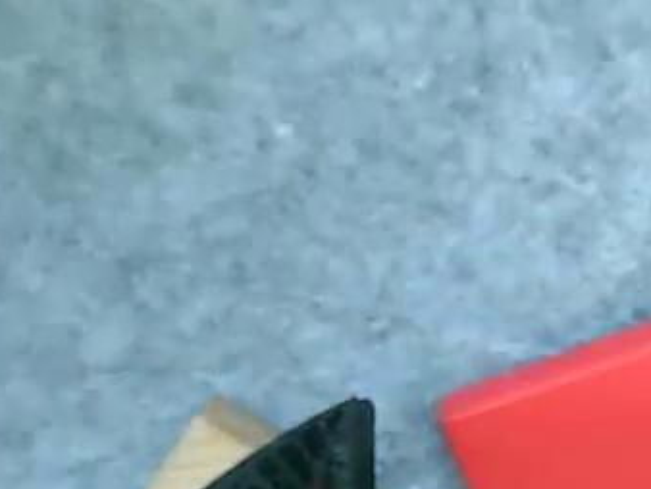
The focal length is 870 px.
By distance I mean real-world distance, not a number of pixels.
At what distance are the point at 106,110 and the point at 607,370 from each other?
0.080 m

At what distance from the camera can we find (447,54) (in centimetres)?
11.6

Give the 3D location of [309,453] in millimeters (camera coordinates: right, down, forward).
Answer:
(-2, 26, 108)

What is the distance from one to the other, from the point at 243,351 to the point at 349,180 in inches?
1.26

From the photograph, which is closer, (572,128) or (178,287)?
(572,128)

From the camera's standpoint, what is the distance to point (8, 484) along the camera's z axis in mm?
152

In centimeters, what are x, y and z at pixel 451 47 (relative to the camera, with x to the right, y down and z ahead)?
(1.7, -2.6, 11.6)

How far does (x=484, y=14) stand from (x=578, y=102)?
0.017 m

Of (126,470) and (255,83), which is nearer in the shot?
(255,83)

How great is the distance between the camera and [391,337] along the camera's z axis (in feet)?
0.422

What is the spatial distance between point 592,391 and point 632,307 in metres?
0.015

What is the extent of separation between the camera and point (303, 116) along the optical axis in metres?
0.123

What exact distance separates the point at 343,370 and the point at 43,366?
4.9cm

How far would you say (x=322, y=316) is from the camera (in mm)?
130

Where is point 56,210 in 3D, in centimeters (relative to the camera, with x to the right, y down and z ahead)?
(-4.0, -0.5, 13.6)

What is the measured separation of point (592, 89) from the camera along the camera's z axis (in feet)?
0.370

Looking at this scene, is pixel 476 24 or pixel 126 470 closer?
pixel 476 24

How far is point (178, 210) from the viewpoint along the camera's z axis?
5.18 inches

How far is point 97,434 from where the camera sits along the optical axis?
14.5 cm

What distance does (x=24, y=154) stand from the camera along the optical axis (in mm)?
135

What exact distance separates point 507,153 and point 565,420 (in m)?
0.038
